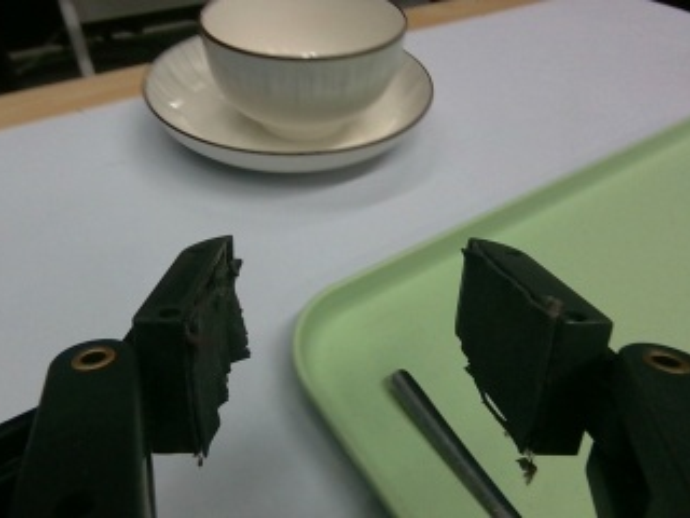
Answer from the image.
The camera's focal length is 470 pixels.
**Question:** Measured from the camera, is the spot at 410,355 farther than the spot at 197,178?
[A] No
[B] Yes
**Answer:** [A]

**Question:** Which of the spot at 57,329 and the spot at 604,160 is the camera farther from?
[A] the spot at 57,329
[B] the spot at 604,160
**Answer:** [B]

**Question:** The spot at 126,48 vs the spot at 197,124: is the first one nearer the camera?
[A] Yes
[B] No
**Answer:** [B]

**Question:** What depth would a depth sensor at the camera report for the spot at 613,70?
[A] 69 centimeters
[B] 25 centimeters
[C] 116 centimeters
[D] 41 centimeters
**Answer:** [D]

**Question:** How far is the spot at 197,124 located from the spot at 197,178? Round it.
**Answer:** 5 centimeters.

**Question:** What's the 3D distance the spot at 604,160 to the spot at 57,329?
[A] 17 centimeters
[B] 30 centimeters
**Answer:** [B]

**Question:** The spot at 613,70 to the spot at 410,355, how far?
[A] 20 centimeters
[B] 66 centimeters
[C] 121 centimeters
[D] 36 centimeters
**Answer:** [D]

